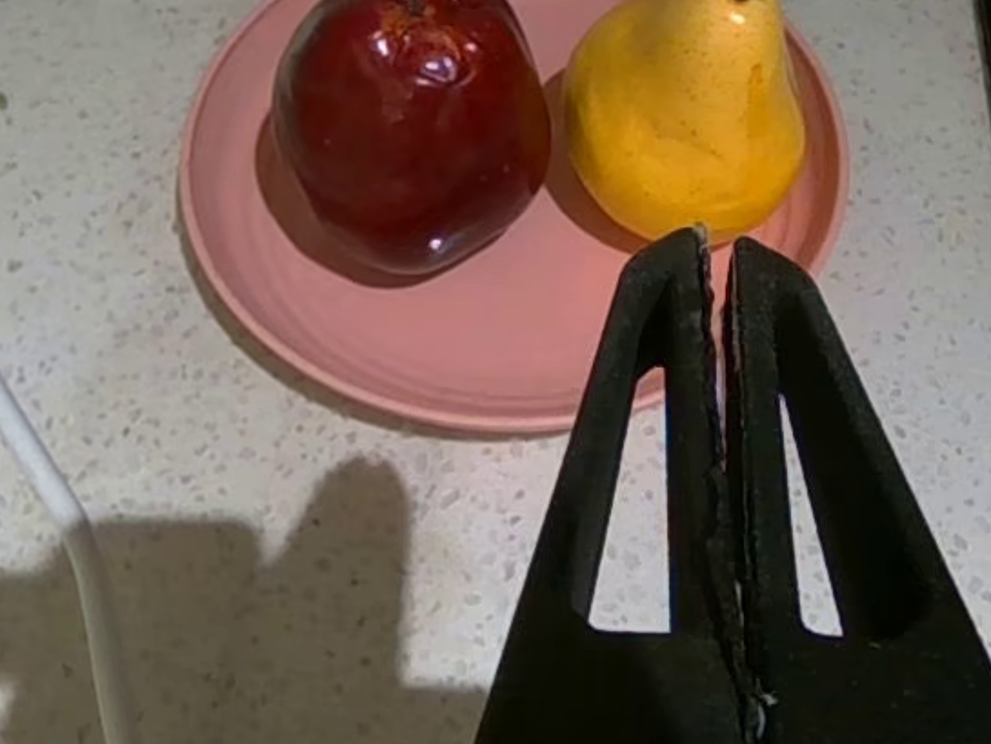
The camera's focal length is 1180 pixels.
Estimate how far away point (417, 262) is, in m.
0.352
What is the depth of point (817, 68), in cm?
40.4
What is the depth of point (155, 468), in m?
0.347
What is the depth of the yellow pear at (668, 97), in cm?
35.0
